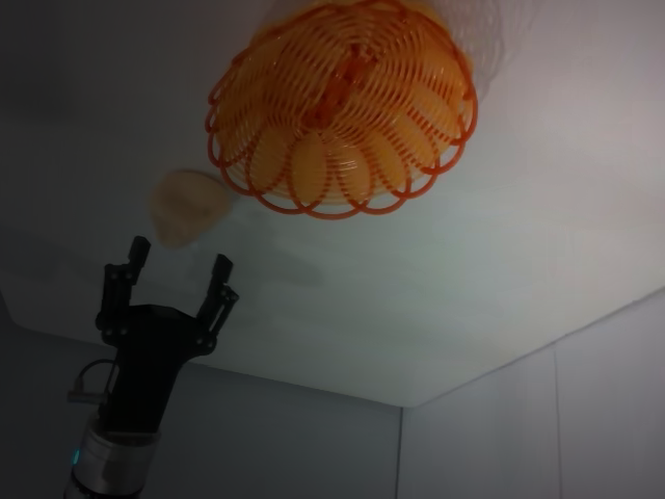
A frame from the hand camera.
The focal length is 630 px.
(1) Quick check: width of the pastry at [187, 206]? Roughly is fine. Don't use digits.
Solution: six centimetres
